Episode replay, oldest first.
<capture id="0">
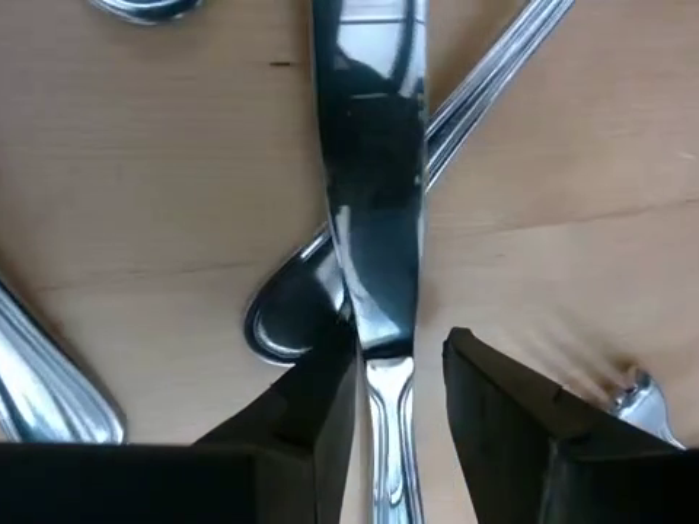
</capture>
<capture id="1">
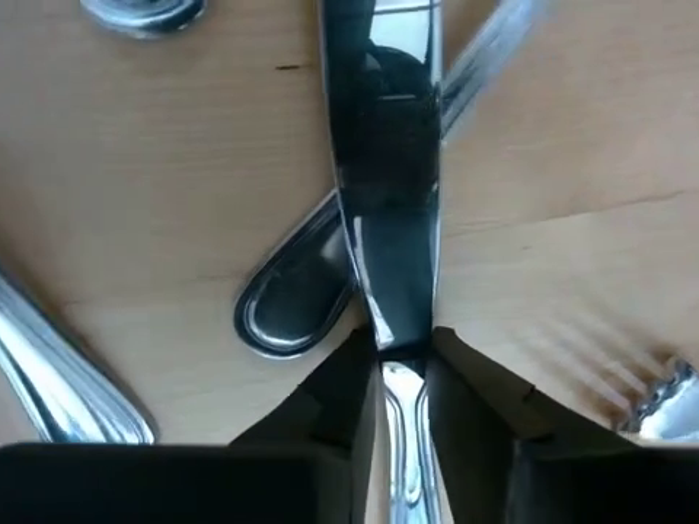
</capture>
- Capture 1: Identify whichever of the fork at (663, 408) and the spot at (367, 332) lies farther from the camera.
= fork at (663, 408)
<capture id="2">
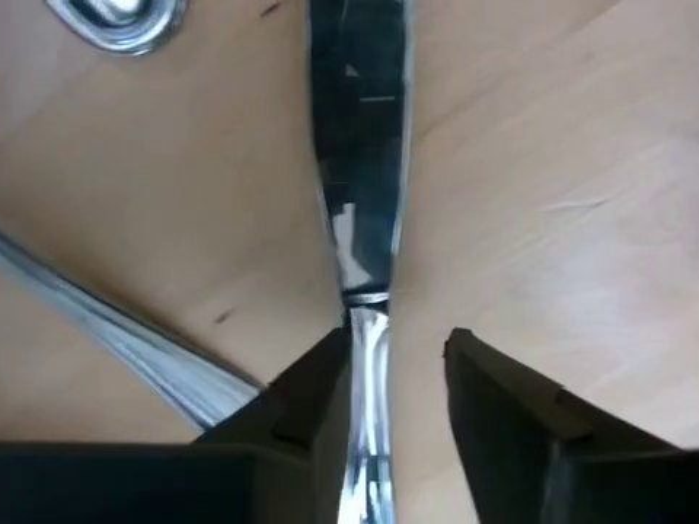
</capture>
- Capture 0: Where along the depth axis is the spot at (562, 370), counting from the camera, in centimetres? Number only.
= 11.5
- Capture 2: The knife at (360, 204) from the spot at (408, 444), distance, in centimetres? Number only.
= 8.0
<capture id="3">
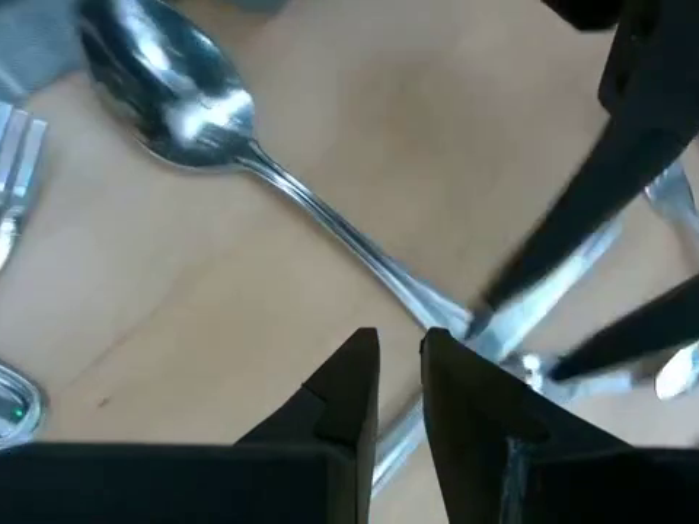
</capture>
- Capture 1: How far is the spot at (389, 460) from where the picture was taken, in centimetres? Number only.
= 10.5
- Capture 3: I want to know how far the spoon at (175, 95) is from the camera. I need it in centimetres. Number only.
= 13.9
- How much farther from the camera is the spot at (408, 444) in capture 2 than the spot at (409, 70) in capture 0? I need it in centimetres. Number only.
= 6.8
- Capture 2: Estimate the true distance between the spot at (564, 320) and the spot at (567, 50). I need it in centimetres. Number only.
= 6.8
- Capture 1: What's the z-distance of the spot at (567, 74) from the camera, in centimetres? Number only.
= 7.6
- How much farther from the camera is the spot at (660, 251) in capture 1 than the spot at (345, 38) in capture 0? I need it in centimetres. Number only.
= 2.7
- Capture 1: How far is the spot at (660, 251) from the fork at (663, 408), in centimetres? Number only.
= 4.8
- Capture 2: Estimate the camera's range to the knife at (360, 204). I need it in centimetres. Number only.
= 9.7
